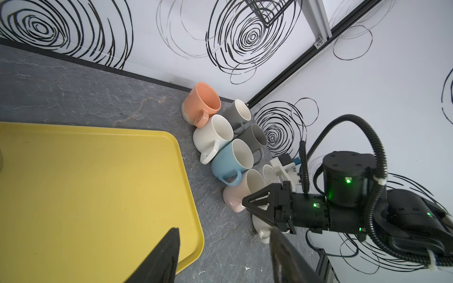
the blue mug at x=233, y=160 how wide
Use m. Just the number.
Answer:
0.08
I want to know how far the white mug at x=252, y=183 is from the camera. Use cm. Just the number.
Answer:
43
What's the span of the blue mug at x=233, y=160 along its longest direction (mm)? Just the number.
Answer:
118
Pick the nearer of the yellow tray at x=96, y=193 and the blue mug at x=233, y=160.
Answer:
yellow tray
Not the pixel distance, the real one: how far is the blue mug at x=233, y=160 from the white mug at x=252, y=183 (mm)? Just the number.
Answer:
92
